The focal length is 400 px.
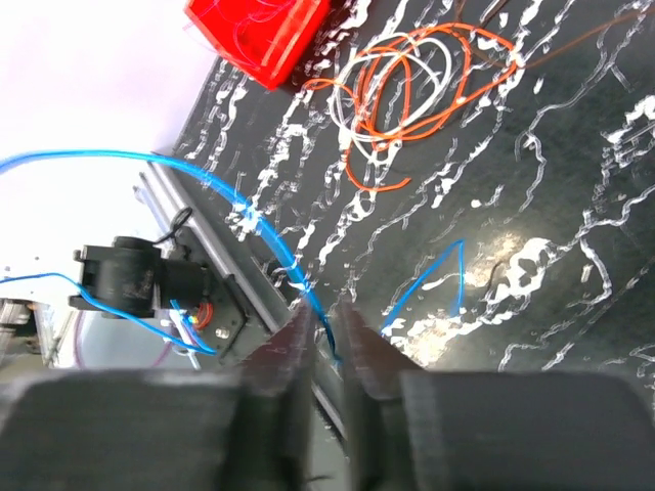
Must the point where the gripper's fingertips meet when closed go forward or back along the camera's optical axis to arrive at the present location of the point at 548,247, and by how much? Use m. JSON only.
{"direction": "forward", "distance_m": 0.125}

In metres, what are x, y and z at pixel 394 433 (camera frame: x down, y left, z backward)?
(0.022, -0.008, -0.049)

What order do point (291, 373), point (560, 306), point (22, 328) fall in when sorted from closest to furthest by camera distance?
point (291, 373)
point (560, 306)
point (22, 328)

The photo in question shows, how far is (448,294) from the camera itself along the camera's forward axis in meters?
0.316

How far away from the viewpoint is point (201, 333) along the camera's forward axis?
0.513 m

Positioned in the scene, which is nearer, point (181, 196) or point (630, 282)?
point (630, 282)

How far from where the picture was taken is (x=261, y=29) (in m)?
0.528

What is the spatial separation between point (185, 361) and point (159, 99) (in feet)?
1.386

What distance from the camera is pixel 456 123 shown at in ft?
1.085

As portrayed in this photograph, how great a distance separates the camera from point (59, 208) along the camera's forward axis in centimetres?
67.0

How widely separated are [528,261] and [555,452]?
0.916ft

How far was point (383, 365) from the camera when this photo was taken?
8.1 centimetres

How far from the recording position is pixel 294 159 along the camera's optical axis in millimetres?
455

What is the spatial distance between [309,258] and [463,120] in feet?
0.645

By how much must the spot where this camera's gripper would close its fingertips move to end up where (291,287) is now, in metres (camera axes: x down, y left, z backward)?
(0.021, 0.042, -0.281)

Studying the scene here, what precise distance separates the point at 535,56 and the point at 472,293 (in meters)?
0.183

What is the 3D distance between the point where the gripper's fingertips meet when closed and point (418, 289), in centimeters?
19.9

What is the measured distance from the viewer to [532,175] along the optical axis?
0.940 feet

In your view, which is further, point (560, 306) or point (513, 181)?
point (513, 181)

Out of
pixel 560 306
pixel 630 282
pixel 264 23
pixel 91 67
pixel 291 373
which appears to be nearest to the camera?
pixel 291 373

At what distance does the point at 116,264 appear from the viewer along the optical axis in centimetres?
40.9

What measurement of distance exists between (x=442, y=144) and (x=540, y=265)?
0.419 feet

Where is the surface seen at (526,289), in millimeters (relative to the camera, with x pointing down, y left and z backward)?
(28, -137, -279)

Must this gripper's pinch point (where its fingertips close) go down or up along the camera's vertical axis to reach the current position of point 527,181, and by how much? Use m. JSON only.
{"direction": "up", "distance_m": 0.069}

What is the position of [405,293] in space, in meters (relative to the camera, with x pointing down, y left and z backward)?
(0.037, -0.063, -0.341)

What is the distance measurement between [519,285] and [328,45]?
330 mm
